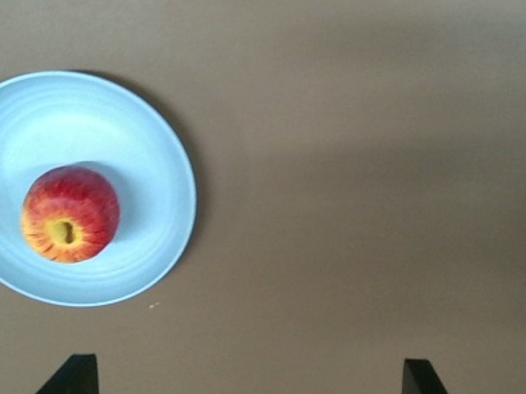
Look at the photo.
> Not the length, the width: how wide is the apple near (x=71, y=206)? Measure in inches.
Just about 2.7 inches.
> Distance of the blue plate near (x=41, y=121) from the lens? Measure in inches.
Estimated at 16.1 inches.
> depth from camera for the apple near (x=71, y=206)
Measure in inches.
Depth: 14.7 inches.
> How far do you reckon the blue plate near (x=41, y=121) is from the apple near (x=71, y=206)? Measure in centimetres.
Just about 8.6 centimetres.
